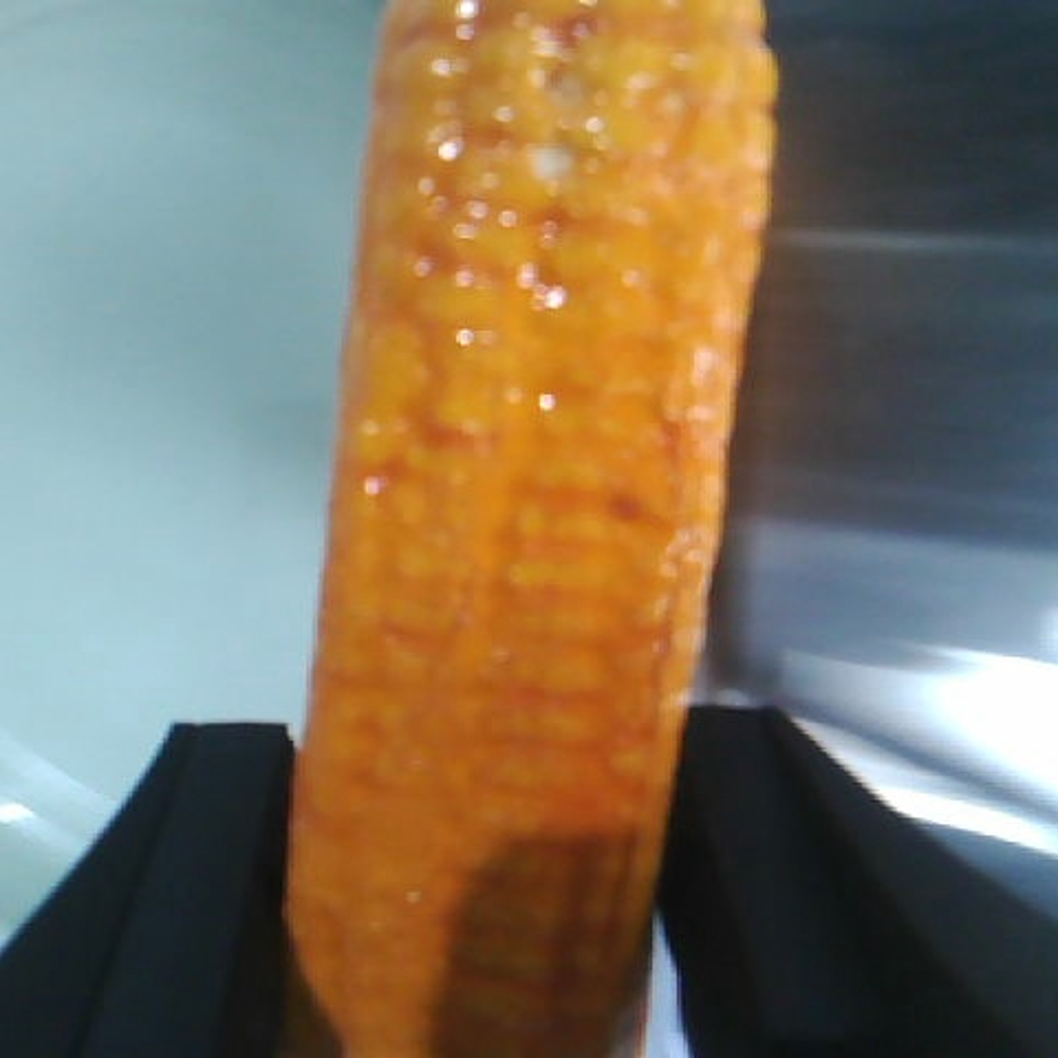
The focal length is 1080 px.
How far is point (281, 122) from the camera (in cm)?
18.6
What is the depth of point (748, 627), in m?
0.158
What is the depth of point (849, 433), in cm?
14.8
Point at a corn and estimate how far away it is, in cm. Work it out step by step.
Pixel: (567, 197)
Edge pixels: (330, 502), (716, 548)
Size in the image = √((716 − 330)² + (548 − 502)²) = 389 px
Physical size ≈ 3.4 cm
Distance from the camera = focal length × physical size ÷ size in the image = 1080 × 3.4 ÷ 389 = 9.4 cm
